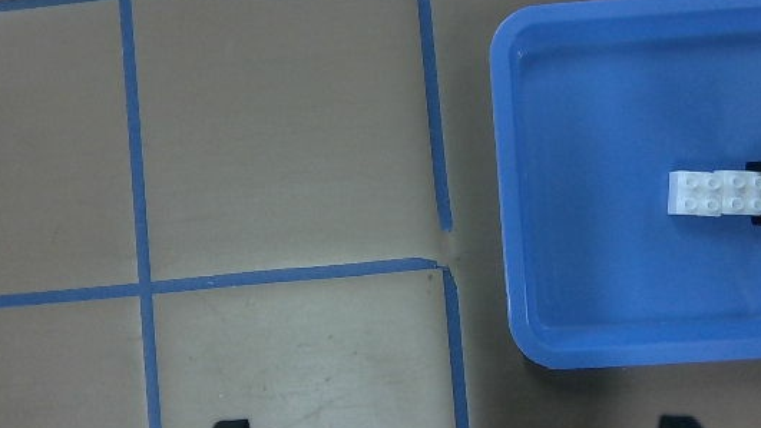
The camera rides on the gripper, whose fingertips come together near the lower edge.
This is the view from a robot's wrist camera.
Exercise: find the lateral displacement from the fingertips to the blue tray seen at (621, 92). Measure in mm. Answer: right by 153 mm
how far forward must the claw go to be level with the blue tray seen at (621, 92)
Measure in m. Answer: 0.362 m
